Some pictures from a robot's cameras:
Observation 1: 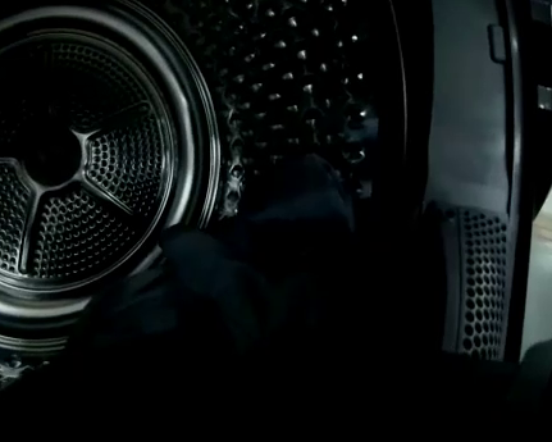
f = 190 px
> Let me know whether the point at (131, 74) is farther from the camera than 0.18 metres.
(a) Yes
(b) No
(a) Yes
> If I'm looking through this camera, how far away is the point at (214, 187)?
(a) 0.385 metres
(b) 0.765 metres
(a) 0.385 metres
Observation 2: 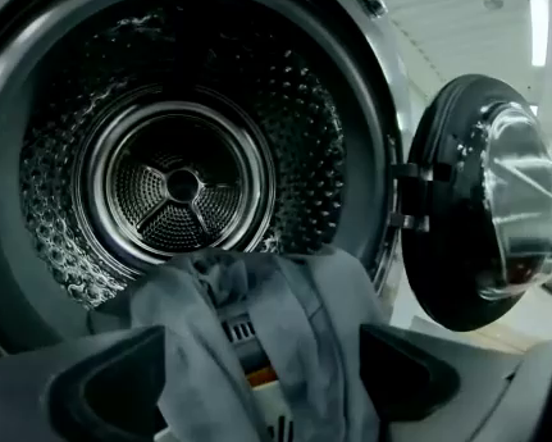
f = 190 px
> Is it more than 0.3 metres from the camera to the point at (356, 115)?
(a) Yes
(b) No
(b) No
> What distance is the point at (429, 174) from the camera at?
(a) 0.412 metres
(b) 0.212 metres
(b) 0.212 metres
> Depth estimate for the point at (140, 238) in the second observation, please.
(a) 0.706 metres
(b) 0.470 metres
(b) 0.470 metres
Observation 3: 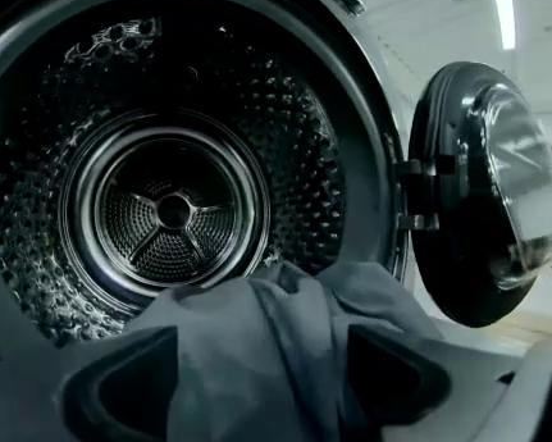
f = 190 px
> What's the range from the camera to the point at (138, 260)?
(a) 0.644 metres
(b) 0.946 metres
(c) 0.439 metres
(c) 0.439 metres
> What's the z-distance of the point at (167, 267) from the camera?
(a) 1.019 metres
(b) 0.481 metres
(b) 0.481 metres
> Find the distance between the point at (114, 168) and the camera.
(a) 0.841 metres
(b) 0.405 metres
(b) 0.405 metres
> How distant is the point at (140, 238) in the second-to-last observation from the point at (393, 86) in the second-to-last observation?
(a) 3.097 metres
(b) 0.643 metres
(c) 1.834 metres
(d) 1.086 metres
(b) 0.643 metres
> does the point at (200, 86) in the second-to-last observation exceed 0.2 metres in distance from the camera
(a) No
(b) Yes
(b) Yes
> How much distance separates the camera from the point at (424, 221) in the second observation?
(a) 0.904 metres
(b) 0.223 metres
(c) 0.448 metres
(b) 0.223 metres
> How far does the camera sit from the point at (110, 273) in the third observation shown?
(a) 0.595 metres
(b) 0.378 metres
(b) 0.378 metres
